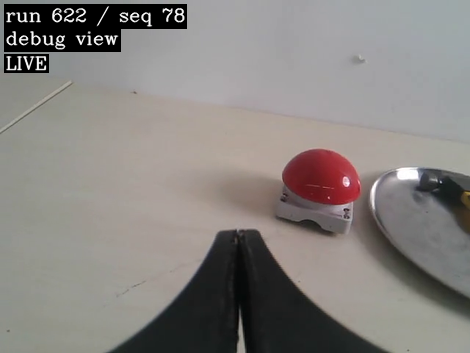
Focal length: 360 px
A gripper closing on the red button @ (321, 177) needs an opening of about 7.8 cm.
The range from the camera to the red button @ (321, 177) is 35.3 cm.
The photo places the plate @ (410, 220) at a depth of 43.5 cm.
